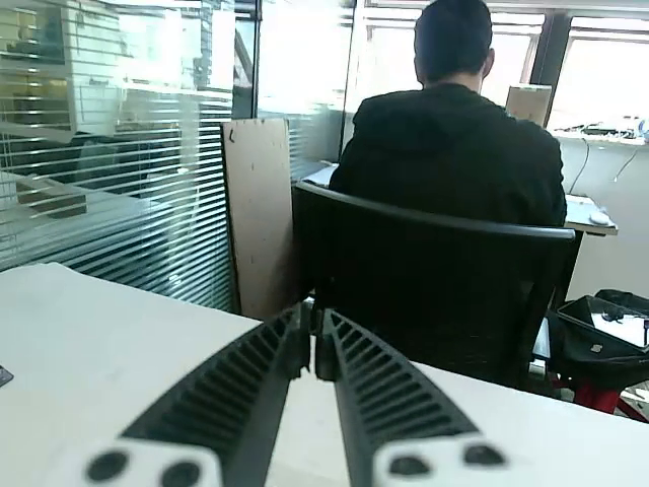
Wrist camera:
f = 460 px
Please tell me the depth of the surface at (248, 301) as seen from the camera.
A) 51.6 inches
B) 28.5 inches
A
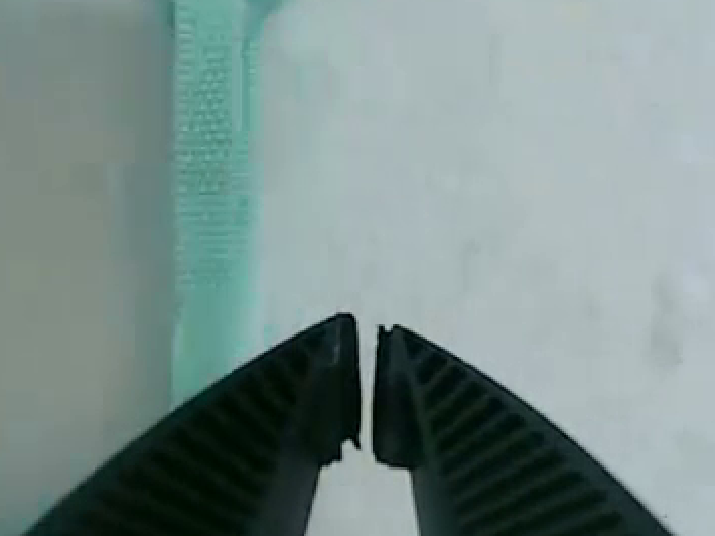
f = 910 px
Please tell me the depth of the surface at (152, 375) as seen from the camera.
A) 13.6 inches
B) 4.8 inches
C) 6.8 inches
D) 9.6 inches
C
